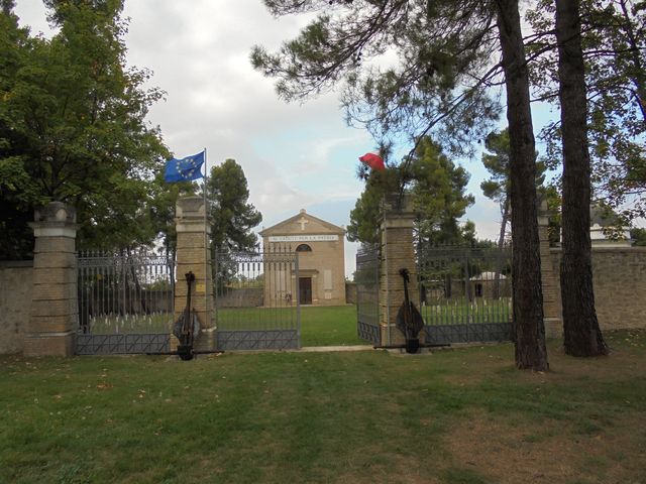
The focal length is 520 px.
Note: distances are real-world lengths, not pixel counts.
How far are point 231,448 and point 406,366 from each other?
4648 millimetres

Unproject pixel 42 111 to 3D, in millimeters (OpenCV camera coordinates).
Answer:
(-6320, -2950, 11773)

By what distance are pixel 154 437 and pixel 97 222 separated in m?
11.6

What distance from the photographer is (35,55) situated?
11.7 metres

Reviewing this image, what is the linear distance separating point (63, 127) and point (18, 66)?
1804 millimetres

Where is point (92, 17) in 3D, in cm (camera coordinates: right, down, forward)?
(-578, -563, 1307)

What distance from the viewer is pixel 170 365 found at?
9586 millimetres

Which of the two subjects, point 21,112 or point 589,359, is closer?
point 589,359

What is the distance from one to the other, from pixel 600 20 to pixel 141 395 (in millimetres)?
9677

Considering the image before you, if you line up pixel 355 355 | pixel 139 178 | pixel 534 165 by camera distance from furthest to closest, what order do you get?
pixel 139 178 → pixel 355 355 → pixel 534 165

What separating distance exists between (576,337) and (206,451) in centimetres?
696

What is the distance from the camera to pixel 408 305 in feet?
34.2

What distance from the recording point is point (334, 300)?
39031mm

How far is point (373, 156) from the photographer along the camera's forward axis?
907 centimetres

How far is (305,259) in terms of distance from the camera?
129 feet

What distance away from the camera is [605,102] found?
11.4m

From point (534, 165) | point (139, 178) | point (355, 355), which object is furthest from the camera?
point (139, 178)

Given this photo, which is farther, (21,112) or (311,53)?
(21,112)

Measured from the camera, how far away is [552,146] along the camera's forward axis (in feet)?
40.7

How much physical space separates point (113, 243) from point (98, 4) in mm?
7082

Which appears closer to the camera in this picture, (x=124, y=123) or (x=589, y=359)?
(x=589, y=359)

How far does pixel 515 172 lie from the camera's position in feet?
25.9

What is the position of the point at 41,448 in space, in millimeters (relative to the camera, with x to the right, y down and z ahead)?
(-2603, 1912, 4832)
